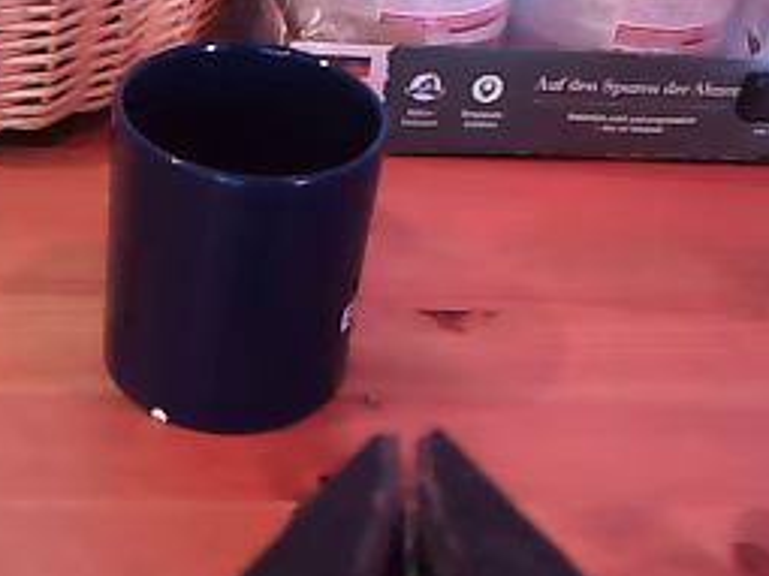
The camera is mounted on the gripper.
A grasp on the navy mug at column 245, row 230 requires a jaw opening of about 8 cm.
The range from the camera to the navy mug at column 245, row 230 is 38 cm.
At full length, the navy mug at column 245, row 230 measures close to 12 cm.
